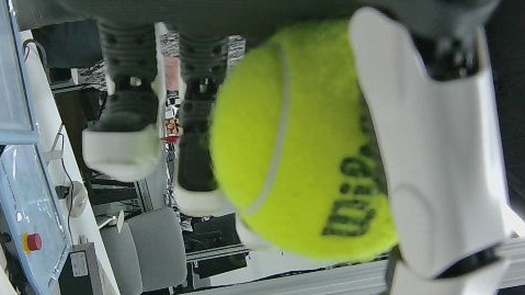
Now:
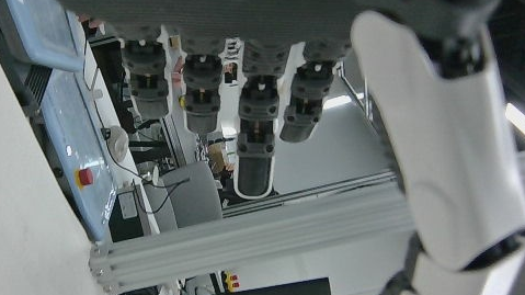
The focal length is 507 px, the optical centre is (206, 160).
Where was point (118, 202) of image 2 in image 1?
[70, 261]
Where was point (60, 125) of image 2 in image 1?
[12, 192]
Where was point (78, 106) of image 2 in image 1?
[34, 170]
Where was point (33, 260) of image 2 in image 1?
out of view
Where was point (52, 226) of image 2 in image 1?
out of view
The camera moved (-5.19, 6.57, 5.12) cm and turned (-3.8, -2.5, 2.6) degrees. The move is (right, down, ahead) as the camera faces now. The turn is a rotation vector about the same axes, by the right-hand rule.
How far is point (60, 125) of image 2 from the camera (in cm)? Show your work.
Same point in image 1: (12, 192)
Lens distortion: small
Corrected for the turn = (12, 192) rotated by (3.8, 2.5, -2.6) degrees = (38, 166)
Parallax in y = 166 - 125 = 41 px
Pixels from centre = 166 - 160 = 6 px
Depth = (focal length × move down - pixels from centre × move ahead) / parallax = (507 × 6.57 - 6 × 5.12) / 41 = (3330.99 - 30.72) / 41 = 3300.27 / 41 = 80.5 cm
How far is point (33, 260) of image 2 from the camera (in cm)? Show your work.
Same point in image 1: out of view, so can't triangulate
Depth by eye ≈ 50.0 cm
